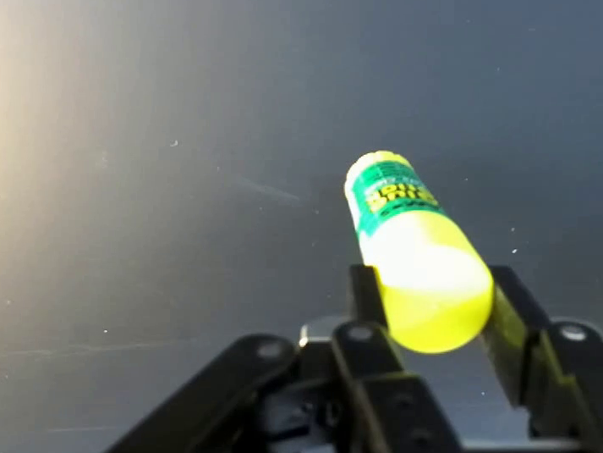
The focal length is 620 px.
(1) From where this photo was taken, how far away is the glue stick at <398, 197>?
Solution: 19.8 centimeters.
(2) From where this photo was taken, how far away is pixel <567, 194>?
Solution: 32.8 centimeters.
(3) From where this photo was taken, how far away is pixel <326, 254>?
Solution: 34.5 centimeters.
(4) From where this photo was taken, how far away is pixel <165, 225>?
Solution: 34.0 centimeters.
